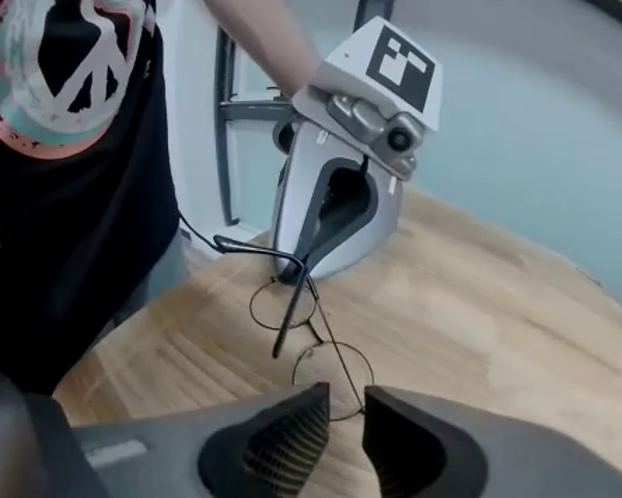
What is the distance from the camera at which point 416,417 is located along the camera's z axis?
0.181 feet

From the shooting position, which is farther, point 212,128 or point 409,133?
point 212,128

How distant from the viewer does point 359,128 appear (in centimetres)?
13.2

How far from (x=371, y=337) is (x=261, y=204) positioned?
1416mm

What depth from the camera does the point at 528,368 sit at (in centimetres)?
11.8

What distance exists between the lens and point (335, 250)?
0.431ft

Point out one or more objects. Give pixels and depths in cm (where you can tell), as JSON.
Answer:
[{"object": "glasses", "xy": [335, 379]}, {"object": "worktop", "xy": [521, 335], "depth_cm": 15.0}]

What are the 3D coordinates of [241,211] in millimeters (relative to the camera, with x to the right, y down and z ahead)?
(-526, -292, 1614)

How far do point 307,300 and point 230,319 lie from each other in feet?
0.224

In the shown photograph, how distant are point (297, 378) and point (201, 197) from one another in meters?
1.659

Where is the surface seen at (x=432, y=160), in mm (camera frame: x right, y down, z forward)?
(504, -396, 803)

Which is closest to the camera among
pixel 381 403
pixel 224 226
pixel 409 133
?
pixel 381 403

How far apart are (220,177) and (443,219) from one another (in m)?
1.454

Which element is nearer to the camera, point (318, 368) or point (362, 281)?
point (318, 368)

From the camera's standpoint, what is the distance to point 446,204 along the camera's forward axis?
1.692 feet

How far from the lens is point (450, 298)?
0.198 metres

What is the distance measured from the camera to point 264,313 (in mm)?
173

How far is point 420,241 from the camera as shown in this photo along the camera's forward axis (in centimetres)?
30.3
